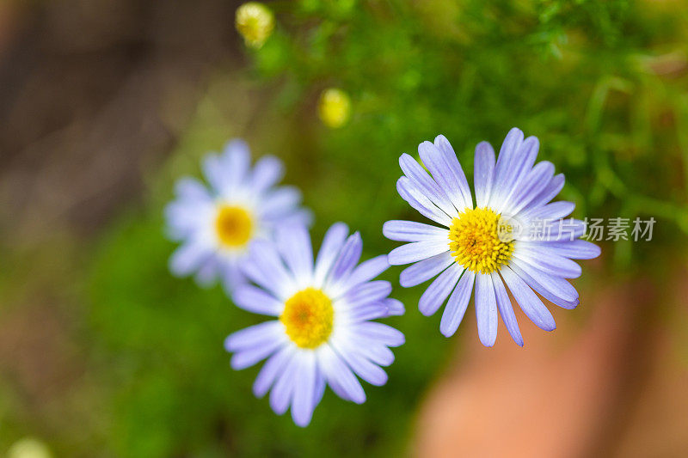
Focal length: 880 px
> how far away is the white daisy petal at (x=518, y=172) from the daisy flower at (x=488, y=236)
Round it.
Approximately 1 centimeter.
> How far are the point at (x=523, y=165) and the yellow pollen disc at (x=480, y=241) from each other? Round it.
Just about 1 centimeter.
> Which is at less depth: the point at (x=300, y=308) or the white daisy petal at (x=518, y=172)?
Should be the white daisy petal at (x=518, y=172).
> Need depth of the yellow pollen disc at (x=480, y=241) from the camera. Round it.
Around 11 centimeters.
